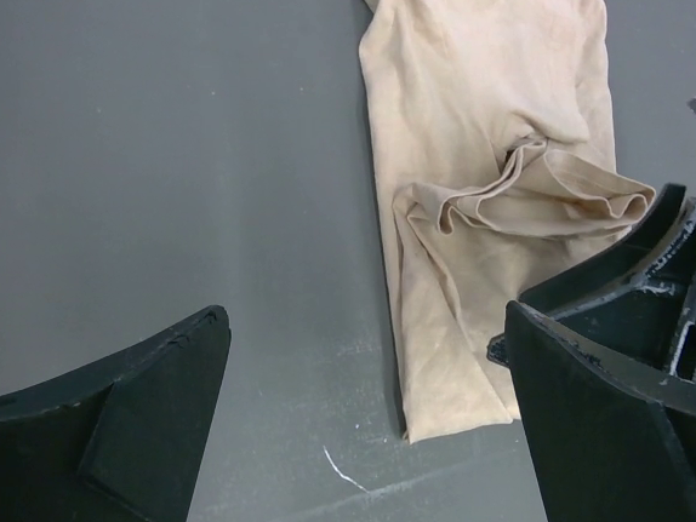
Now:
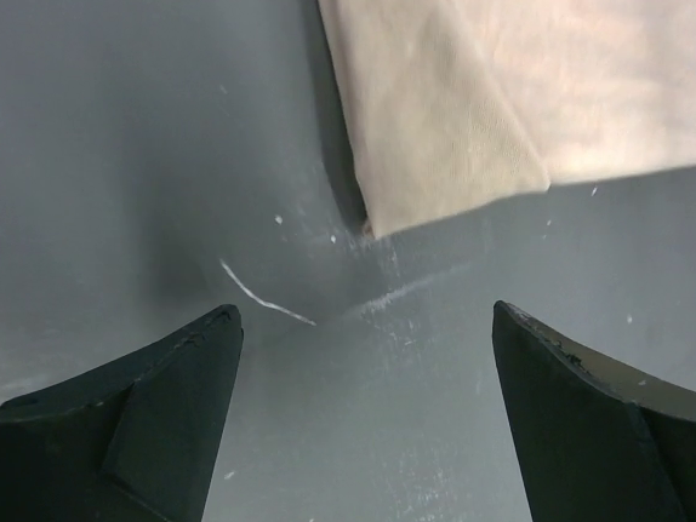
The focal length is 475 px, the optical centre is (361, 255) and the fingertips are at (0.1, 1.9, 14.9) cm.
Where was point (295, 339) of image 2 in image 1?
[356, 501]
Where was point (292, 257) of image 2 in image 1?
[361, 449]
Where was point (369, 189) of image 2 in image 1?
[409, 415]
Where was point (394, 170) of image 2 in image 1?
[424, 406]
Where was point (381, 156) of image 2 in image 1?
[418, 398]
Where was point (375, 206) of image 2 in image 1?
[411, 425]
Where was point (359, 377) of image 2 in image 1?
out of view
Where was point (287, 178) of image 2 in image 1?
[364, 403]
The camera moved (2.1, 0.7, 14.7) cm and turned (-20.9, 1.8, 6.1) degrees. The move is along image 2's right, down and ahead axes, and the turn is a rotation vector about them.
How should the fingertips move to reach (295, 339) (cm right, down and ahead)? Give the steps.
Same point in image 1: (356, 501)
Lens distortion: small
With the camera's turn undone = (356, 501) rotated by (20.9, -1.8, -6.1) degrees = (357, 309)
Shift in x = 357 − 295 = 62 px
Pixels from centre = 357 − 361 = -4 px
Depth = (focal length × move right − pixels from centre × move ahead) / shift = (475 × 2.1 − (-4) × 14.7) / 62 = (997.5 − (-58.8)) / 62 = 1056.3 / 62 = 17.0 cm
Right of the camera = (x − centre x) × depth / focal length = (295 − 361) × 17.0 / 475 = -2.4 cm
Down from the camera = (y − centre y) × depth / focal length = (339 − 255) × 17.0 / 475 = 3.0 cm
From the fingertips = (right, down, depth) − fingertips = (-2.4, 3.0, 17.0) − (0.1, 1.9, 14.9) = (-2.5, 1.1, 2.1) cm
Would the fingertips close on that exact spot? no
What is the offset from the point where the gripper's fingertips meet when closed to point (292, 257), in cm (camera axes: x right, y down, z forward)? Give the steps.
Same point in image 1: (361, 449)
Lens distortion: small
With the camera's turn undone = (361, 449) rotated by (20.9, -1.8, -6.1) degrees = (357, 266)
Shift in x = 357 − 292 = 65 px
Pixels from centre = 357 − 361 = -4 px
Depth = (focal length × move right − pixels from centre × move ahead) / shift = (475 × 2.1 − (-4) × 14.7) / 65 = (997.5 − (-58.8)) / 65 = 1056.3 / 65 = 16.3 cm
Right of the camera = (x − centre x) × depth / focal length = (292 − 361) × 16.3 / 475 = -2.4 cm
Down from the camera = (y − centre y) × depth / focal length = (257 − 255) × 16.3 / 475 = 0.1 cm
From the fingertips = (right, down, depth) − fingertips = (-2.4, 0.1, 16.3) − (0.1, 1.9, 14.9) = (-2.5, -1.8, 1.4) cm
Would the fingertips close on that exact spot? no
